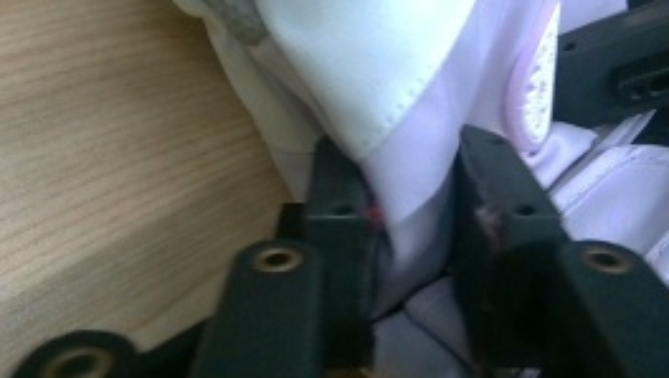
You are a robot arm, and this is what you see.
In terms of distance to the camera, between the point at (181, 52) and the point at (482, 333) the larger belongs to the point at (181, 52).
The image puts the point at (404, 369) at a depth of 89 mm.
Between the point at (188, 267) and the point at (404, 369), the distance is 48 mm.
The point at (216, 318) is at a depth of 62 mm.
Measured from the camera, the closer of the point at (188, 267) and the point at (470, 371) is the point at (470, 371).
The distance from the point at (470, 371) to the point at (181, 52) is 93 mm.
